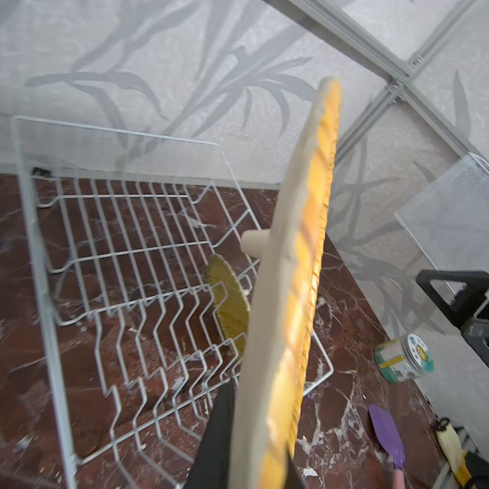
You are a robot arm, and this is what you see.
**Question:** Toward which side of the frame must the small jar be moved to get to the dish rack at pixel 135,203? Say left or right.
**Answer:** left

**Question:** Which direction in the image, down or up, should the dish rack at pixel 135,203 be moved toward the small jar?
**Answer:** down

